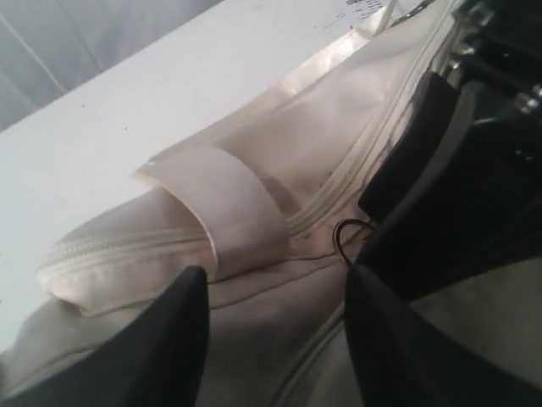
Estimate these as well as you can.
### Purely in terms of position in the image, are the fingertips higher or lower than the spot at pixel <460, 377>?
Higher.

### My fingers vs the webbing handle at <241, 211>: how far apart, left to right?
12 millimeters to the left.

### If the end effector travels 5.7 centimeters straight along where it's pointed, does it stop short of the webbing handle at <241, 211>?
No.

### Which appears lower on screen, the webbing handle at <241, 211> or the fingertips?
The fingertips.

